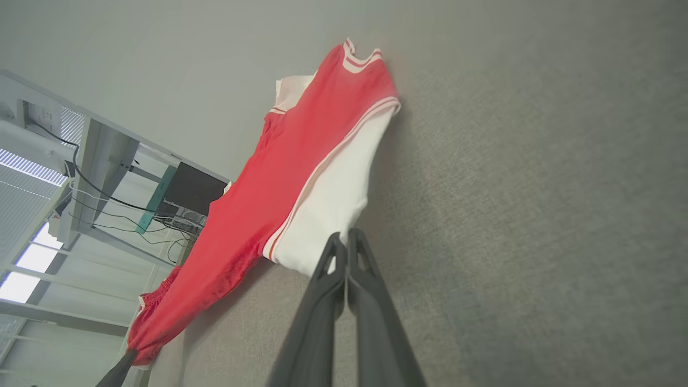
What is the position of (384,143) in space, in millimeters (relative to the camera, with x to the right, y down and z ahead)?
(30, -54, 199)

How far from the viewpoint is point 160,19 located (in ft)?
1.935

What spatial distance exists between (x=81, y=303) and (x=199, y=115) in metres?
2.423

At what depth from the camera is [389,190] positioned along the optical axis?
0.177m

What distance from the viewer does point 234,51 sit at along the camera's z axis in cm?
64.9

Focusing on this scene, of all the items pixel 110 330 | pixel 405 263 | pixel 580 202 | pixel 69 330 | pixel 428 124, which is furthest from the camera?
pixel 110 330

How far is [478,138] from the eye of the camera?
14.3 centimetres

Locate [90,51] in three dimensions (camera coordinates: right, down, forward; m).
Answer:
(-0.635, -0.413, 0.630)

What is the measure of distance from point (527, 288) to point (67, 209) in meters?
1.710

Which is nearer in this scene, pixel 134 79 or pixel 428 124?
pixel 428 124

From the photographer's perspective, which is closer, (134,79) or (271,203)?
(271,203)

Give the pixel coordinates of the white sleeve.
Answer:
(333,209)

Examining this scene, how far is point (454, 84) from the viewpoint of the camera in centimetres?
16.9

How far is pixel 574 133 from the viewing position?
111mm

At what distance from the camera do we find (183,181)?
1.677 metres

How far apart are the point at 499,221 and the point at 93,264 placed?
3.131 meters

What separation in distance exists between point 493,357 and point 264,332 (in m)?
0.185

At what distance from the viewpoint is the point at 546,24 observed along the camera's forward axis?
0.138 meters
